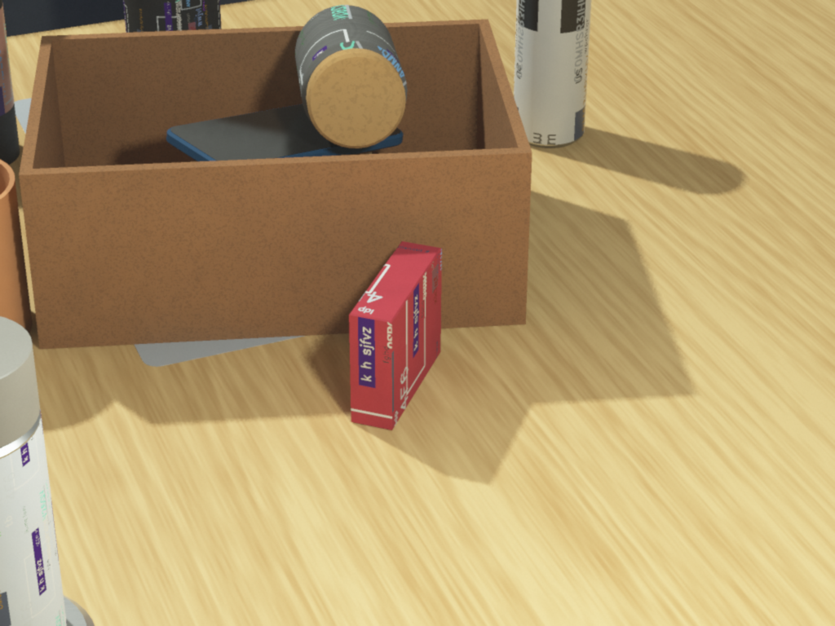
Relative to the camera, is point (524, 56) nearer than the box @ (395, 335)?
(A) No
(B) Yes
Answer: A
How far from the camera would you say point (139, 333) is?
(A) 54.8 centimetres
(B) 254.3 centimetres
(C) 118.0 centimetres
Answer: C
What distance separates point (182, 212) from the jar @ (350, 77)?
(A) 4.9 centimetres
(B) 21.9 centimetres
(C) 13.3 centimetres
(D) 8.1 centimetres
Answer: C
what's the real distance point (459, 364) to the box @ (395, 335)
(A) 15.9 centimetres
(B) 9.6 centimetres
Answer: B
